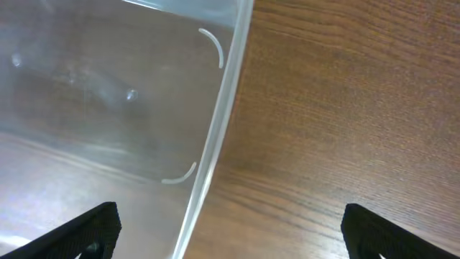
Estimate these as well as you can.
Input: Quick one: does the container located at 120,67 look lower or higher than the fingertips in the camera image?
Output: higher
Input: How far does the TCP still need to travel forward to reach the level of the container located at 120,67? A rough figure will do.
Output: roughly 15 cm
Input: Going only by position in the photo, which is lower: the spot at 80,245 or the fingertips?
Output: the spot at 80,245
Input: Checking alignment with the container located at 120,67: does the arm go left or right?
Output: left
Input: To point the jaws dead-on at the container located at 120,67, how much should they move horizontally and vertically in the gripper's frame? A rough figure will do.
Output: left 10 cm, up 3 cm
